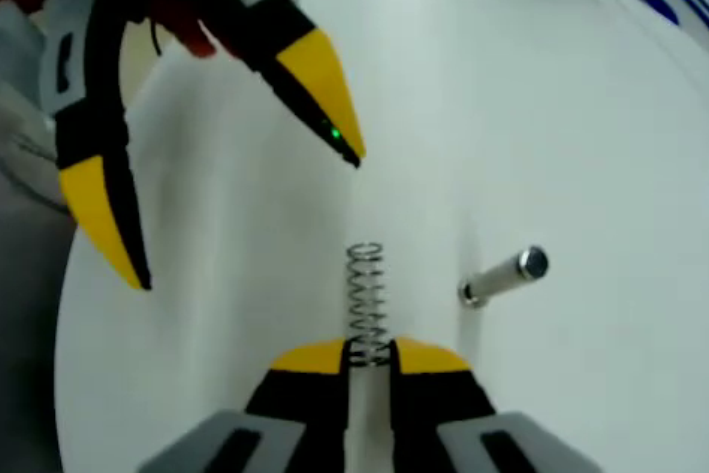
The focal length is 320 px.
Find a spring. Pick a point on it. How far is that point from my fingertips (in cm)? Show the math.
Where the fingertips would meet: at (380, 335), depth ≈ 12.5 cm
Spring: at (364, 256), depth ≈ 13.9 cm
Forward = object depth - fingertip depth = 13.9 - 12.5 = 1.4 cm
Right of the fingertips ≈ -0.7 cm
Down from the fingertips ≈ -3.3 cm
Straight-line distance = √(forward² + right² + down²) = √(1.4² + (-0.7)² + (-3.3)²) = 3.7 cm
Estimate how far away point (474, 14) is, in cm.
24.8
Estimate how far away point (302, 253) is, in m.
0.144
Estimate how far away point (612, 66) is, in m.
0.238
